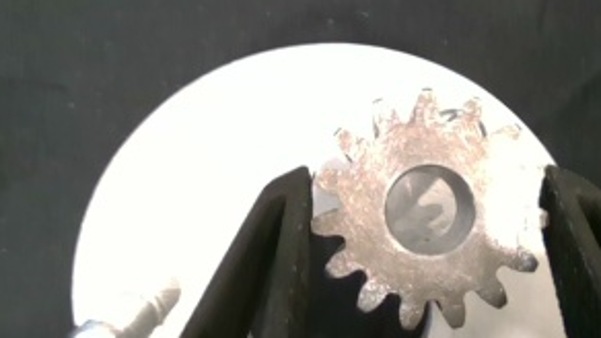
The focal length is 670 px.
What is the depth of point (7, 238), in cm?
18.0
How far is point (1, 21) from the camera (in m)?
0.169
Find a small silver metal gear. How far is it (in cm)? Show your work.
Position in the image: (429, 250)
Edge pixels: (427, 91), (427, 303)
Size in pixels = 303 - 91 = 212 px
Physical size ≈ 3.6 cm
Depth = focal length × physical size / size in pixels = 670 × 3.6 / 212 = 11.4 cm
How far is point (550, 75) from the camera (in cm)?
17.3
